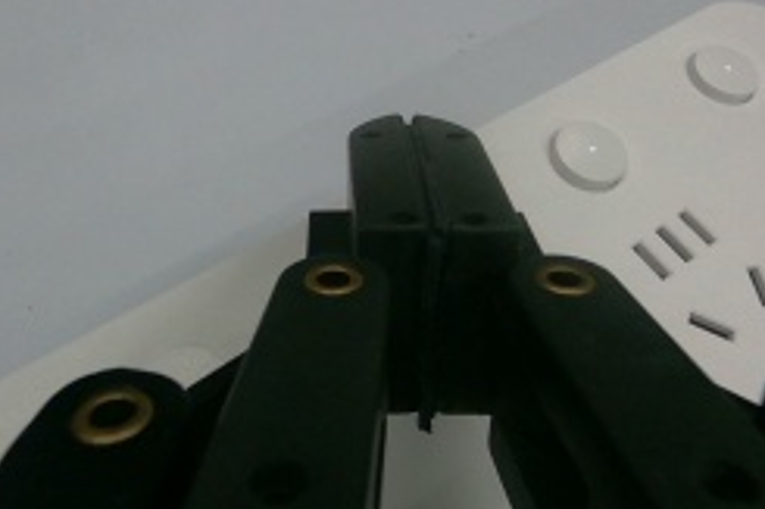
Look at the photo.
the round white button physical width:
1.5 cm
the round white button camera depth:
12.9 cm
